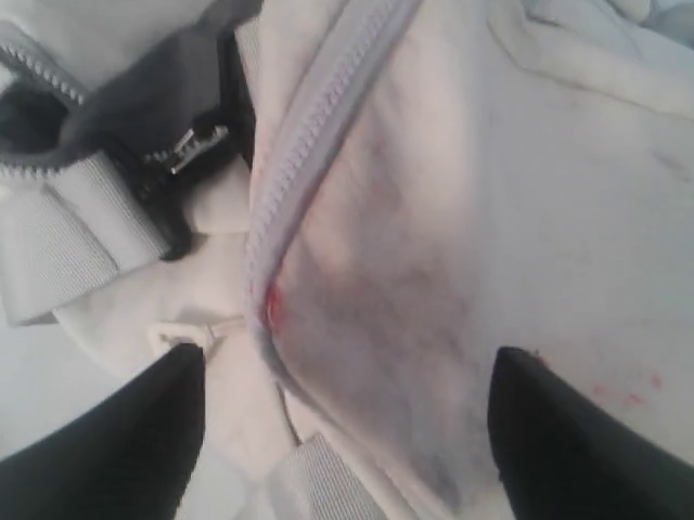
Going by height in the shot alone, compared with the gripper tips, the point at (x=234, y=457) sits lower.
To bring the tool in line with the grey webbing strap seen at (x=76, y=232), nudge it left.
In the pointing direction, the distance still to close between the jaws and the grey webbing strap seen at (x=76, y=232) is 3 in.
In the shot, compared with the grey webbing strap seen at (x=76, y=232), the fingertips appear lower.
